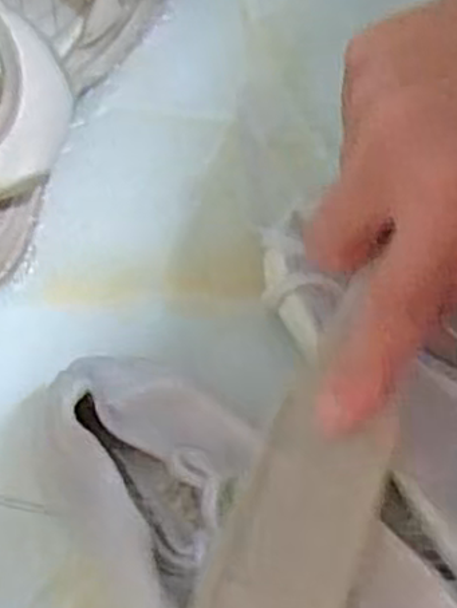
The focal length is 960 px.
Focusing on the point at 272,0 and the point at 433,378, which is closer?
the point at 433,378

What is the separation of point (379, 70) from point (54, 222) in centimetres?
15.4

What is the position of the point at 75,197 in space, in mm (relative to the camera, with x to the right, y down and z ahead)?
(-60, -42, 375)

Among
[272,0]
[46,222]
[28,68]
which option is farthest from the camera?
[272,0]

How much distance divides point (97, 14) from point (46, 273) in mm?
108

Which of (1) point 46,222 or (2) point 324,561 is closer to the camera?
(2) point 324,561

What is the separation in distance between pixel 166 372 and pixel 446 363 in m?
0.09

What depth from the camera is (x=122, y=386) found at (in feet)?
1.01

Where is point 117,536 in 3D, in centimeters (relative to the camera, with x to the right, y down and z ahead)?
(-3.4, 7.2, 29.6)

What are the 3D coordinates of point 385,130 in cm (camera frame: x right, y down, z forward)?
(4.1, -4.6, 25.1)

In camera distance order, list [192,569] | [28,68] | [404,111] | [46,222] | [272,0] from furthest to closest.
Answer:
1. [272,0]
2. [46,222]
3. [28,68]
4. [192,569]
5. [404,111]

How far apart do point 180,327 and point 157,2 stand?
153mm

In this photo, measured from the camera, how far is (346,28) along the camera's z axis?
416mm

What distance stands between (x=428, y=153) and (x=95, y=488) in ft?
0.48

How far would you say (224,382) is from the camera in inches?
13.50

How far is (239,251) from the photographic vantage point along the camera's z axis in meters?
0.37

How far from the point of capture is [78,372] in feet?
1.01

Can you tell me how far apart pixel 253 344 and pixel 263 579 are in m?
0.09

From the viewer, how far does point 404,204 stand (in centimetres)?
25.2

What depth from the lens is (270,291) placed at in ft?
1.09

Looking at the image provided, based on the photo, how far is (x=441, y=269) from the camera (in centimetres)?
25.9

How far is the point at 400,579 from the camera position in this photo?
0.970ft

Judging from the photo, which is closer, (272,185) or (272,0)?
(272,185)
